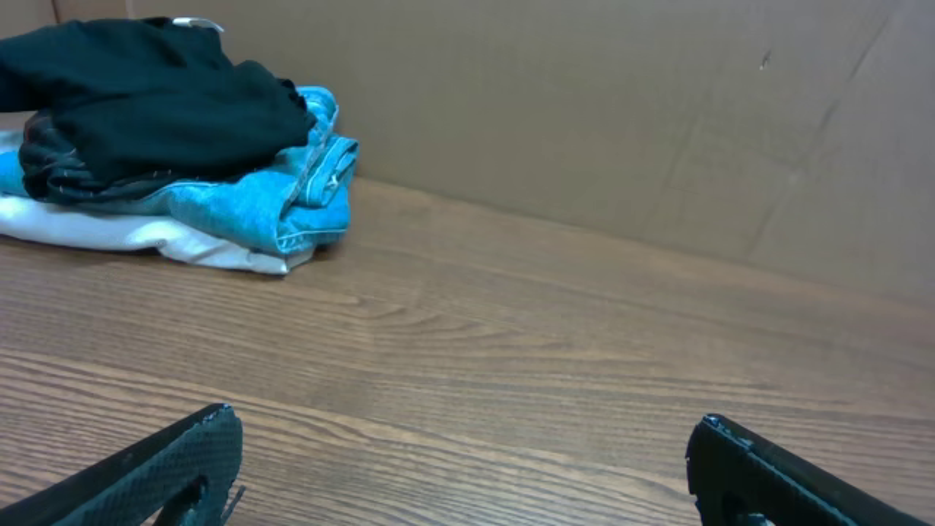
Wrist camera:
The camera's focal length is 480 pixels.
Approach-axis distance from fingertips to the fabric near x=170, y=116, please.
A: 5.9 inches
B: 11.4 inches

B

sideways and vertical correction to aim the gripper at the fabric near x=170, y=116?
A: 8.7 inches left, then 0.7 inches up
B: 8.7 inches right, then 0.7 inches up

A

